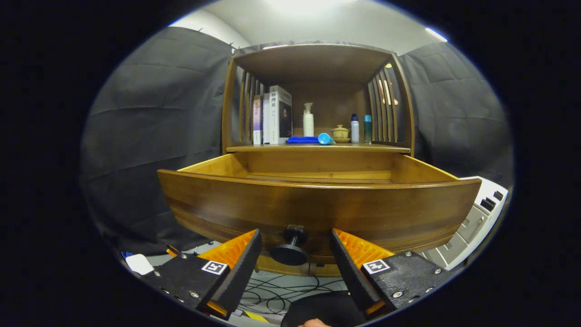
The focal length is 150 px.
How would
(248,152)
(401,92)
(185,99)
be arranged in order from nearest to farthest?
(401,92), (248,152), (185,99)

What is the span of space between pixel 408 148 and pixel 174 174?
51.8cm

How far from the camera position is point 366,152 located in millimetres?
405

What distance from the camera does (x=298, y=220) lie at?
0.148 meters

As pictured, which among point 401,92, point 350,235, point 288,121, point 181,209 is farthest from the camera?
point 288,121

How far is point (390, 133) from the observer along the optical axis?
1.458ft

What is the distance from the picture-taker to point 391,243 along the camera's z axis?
0.137 metres

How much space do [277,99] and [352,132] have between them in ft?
1.083

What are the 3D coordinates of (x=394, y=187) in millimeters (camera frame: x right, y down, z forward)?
(96, 20, 117)

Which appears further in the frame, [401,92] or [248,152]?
[248,152]

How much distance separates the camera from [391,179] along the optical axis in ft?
1.289

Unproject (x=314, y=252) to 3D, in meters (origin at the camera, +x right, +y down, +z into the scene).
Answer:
(0.027, 0.122, 0.161)

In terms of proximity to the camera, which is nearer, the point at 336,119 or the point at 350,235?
the point at 350,235

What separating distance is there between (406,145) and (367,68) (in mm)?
393

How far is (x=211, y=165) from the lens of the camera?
32.4 centimetres

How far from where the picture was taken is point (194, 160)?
0.818m

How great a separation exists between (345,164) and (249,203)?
1.153 ft

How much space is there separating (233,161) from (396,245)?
1.461 ft

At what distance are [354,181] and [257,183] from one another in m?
0.353

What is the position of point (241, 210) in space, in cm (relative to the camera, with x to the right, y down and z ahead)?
(-6.1, 5.6, 16.1)

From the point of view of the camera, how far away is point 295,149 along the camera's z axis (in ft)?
1.201

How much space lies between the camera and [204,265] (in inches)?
2.39
